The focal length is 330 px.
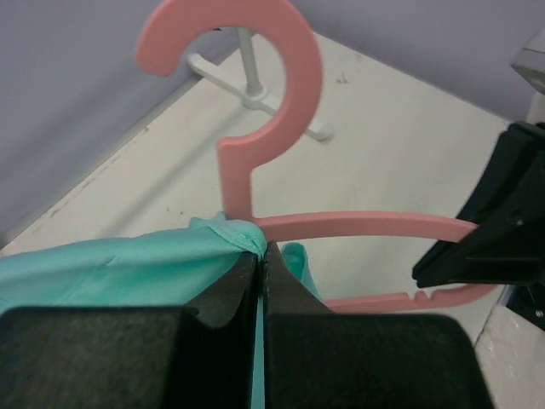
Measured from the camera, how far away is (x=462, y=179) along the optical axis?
59.3 centimetres

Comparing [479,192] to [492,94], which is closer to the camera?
[479,192]

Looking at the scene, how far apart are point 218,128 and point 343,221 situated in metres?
0.535

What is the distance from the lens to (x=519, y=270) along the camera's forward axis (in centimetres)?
23.8

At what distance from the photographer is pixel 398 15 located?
0.685m

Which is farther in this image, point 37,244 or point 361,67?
point 361,67

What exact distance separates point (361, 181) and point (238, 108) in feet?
0.988

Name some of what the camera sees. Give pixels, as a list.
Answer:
- pink hanger [358, 224]

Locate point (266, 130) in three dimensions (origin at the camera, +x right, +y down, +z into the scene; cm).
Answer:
(-0.5, -3.5, 15.1)

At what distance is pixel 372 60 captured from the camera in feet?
2.436

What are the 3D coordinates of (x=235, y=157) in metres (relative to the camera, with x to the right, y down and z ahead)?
(-0.020, -0.024, 0.157)

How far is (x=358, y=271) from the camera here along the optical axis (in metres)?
0.530

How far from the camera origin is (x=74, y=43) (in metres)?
0.539

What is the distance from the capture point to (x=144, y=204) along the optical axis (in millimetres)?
607

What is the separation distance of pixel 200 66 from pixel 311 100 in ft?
2.215

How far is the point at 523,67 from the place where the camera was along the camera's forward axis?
7.58 inches

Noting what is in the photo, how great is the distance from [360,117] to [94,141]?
0.537 metres

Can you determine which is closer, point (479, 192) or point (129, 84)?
point (479, 192)
